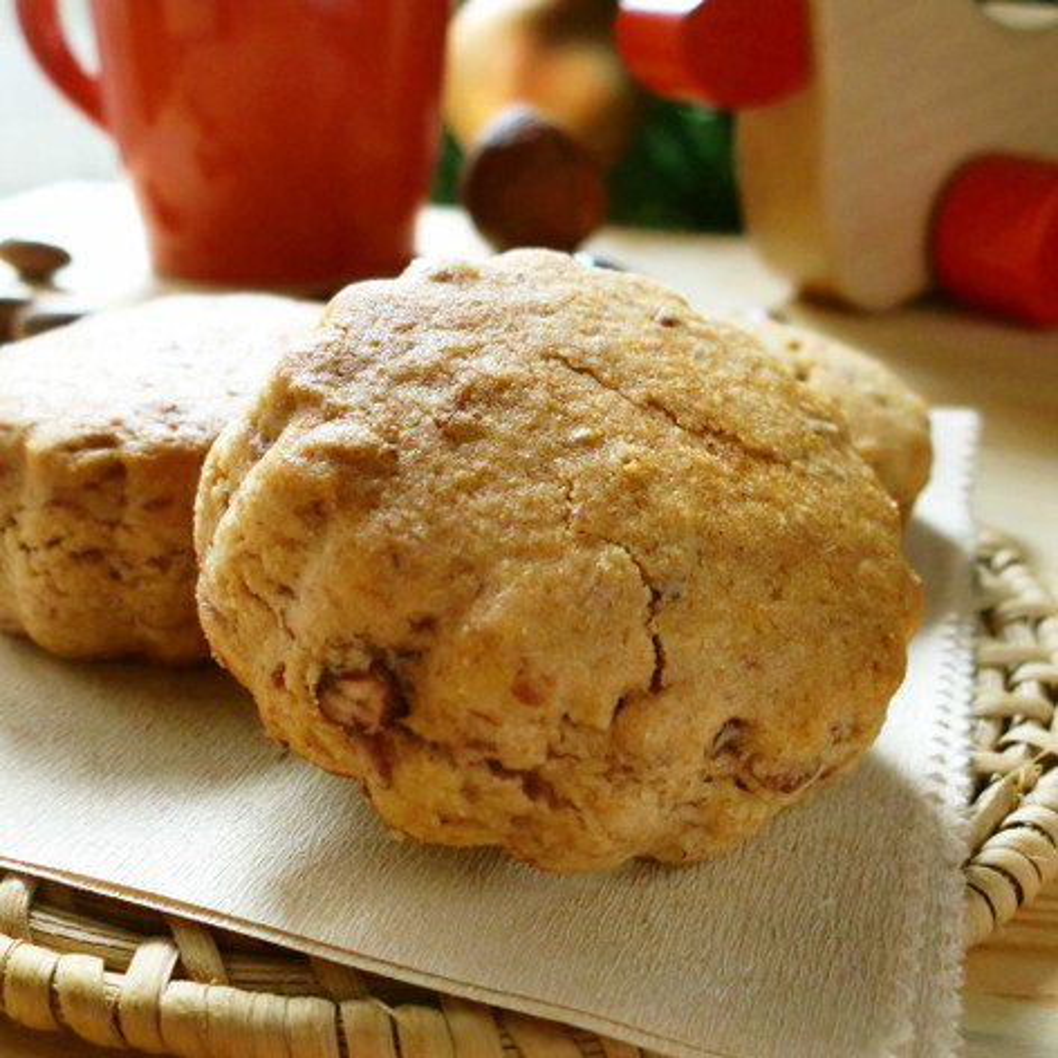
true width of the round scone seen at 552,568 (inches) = 3
